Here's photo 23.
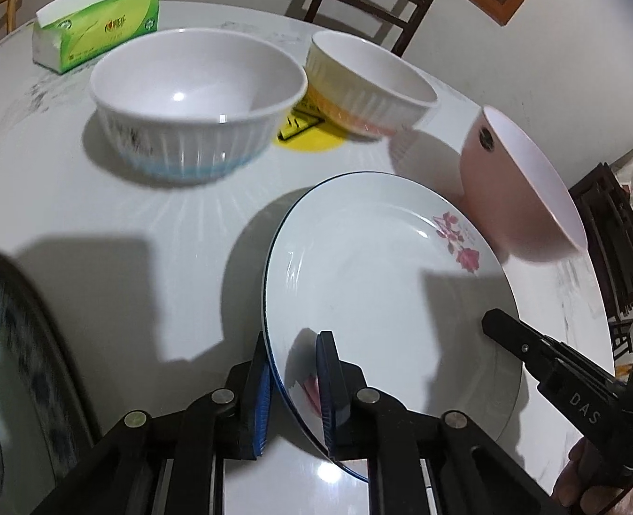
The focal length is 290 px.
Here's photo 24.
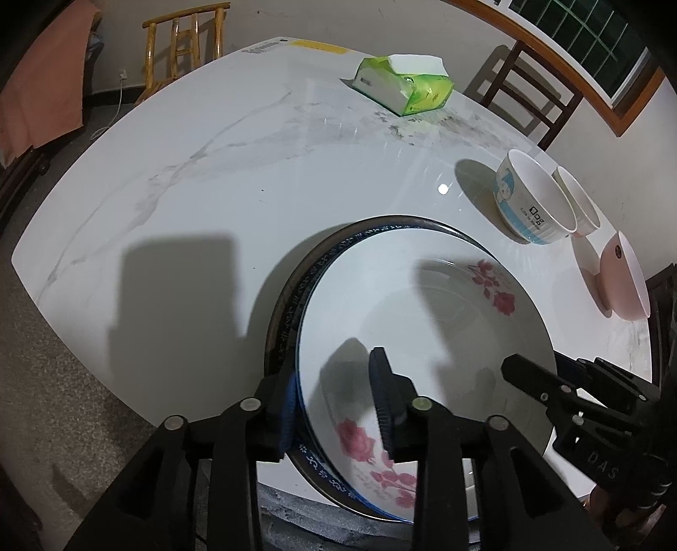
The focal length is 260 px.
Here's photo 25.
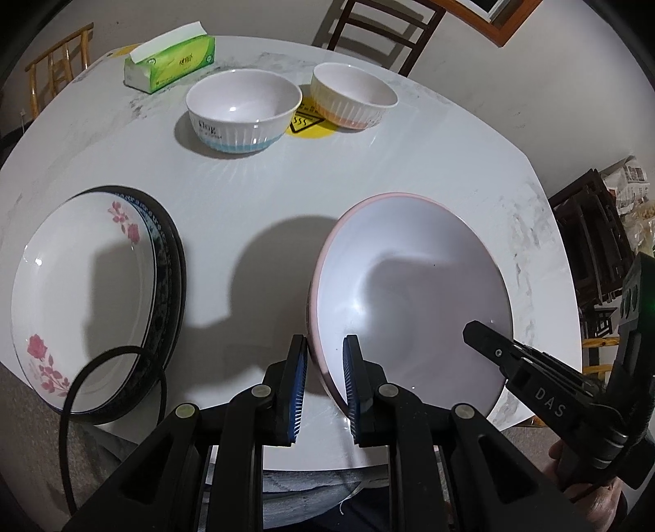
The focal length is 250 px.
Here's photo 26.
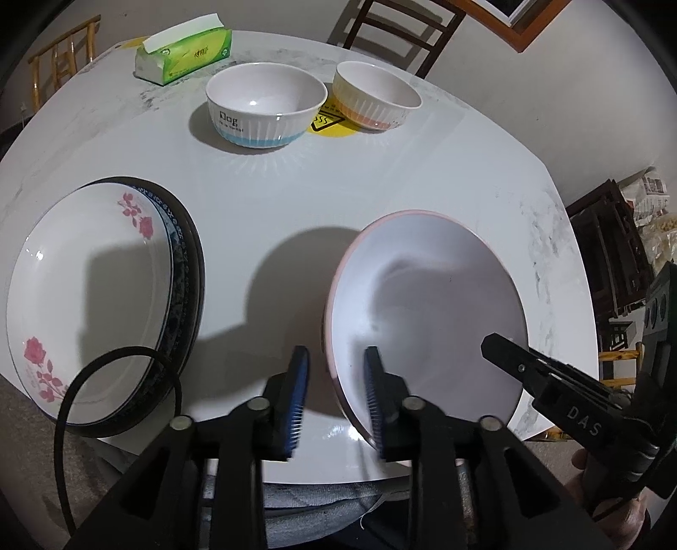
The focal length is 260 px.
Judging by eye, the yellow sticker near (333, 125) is 27.1cm from the camera.
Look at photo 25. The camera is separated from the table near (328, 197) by 24.3cm.
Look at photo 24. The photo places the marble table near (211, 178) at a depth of 19.1cm.
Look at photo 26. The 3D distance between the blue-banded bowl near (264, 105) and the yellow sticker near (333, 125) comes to 8.5cm.
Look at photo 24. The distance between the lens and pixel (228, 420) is 6.7cm.
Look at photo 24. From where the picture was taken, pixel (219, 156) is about 20.3cm away.
